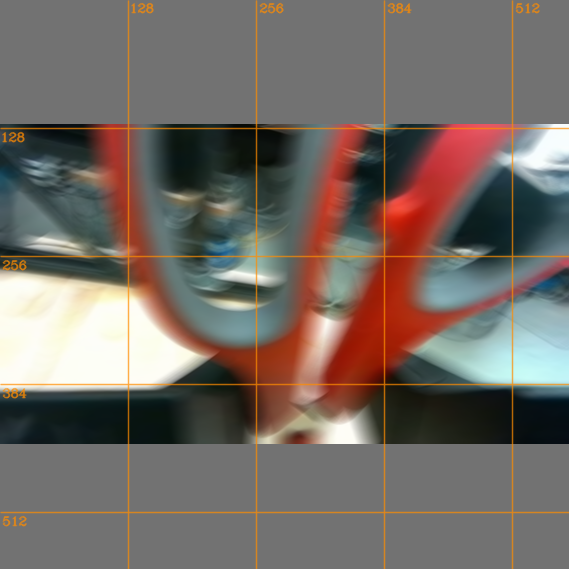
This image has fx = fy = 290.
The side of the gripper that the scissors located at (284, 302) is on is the left.
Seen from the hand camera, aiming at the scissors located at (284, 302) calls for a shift up.
